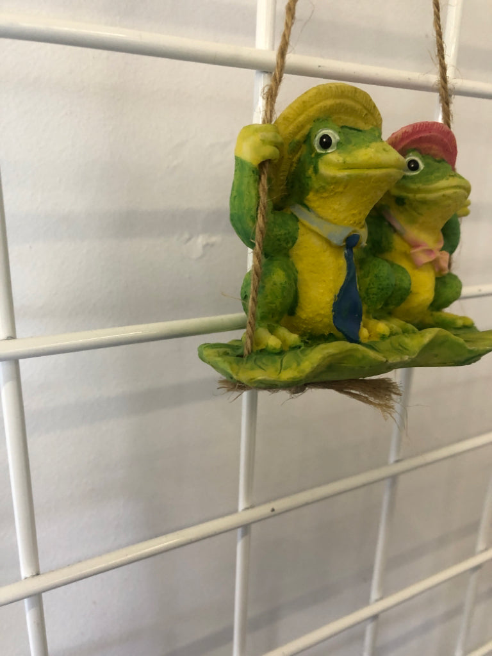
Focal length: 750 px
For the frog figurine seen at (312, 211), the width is 0.04m.
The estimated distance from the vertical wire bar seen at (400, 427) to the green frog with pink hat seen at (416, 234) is 0.12m.
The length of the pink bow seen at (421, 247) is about 0.03m.
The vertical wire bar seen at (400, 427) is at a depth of 0.34m.
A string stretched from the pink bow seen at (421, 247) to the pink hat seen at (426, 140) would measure 0.03m.
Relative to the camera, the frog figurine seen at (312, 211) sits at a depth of 0.23m.
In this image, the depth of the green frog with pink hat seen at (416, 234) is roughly 0.25m.
